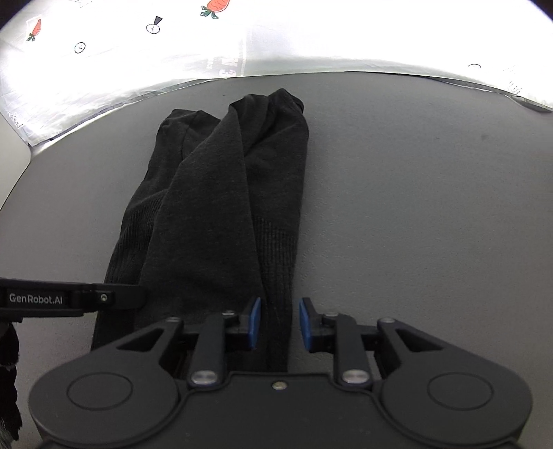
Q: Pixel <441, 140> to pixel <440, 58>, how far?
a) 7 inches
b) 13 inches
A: a
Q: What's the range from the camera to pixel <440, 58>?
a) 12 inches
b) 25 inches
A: a
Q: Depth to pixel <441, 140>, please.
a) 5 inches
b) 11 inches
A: b
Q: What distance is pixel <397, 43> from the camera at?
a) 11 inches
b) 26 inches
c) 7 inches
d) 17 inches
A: a
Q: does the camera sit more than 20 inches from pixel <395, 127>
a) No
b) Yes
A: a
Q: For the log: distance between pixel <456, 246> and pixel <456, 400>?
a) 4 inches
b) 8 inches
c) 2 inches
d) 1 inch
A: b
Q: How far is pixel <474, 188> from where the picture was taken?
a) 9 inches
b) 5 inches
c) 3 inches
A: a
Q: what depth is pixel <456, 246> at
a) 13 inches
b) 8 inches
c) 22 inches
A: b
